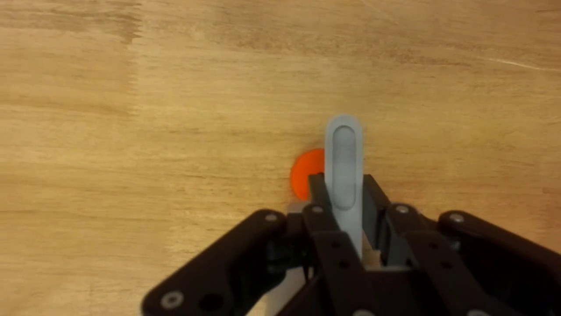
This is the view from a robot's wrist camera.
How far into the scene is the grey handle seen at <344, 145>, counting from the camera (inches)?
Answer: Maybe 6.7 in.
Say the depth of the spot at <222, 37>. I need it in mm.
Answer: Approximately 203 mm.
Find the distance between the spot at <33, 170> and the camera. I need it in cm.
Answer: The depth is 20.3 cm.
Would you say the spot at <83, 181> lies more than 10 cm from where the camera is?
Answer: Yes.
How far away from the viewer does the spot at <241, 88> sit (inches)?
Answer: 8.1 in or so.
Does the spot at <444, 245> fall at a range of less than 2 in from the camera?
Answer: No.
